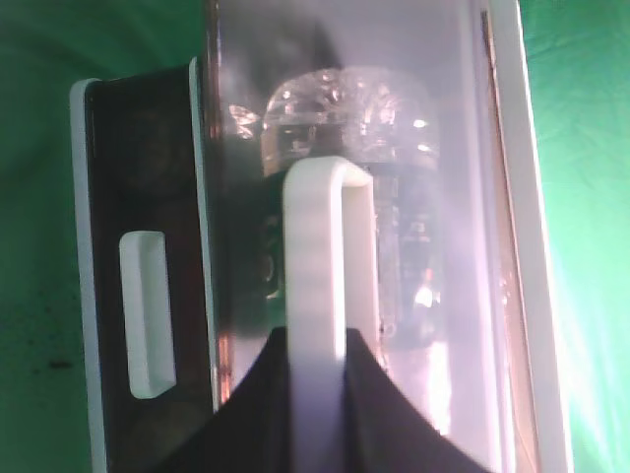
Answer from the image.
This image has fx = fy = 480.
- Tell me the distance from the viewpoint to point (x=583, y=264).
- Point (x=583, y=264) sits about 0.427 m away.
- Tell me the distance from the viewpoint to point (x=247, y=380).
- Point (x=247, y=380) sits about 0.088 m away.
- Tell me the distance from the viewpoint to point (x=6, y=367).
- Point (x=6, y=367) sits about 0.298 m away.
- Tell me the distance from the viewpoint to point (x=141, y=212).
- Point (x=141, y=212) sits about 0.296 m away.
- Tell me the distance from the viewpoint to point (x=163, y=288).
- Point (x=163, y=288) sits about 0.289 m away.
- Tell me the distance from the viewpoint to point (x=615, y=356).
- Point (x=615, y=356) sits about 0.424 m away.
